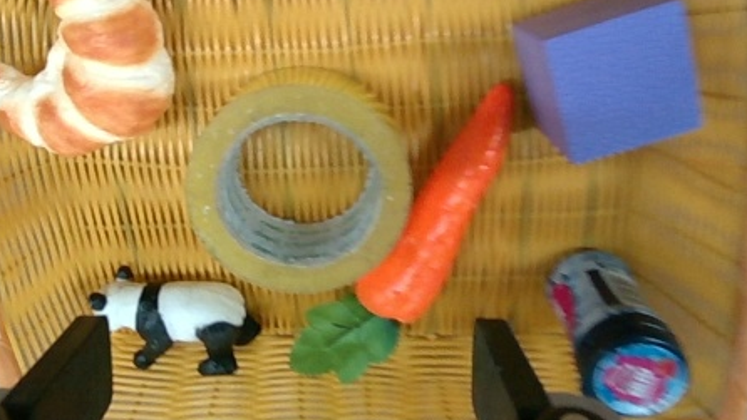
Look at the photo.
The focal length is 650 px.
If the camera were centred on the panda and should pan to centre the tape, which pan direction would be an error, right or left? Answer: Left
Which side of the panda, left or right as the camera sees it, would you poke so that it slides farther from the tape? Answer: Right
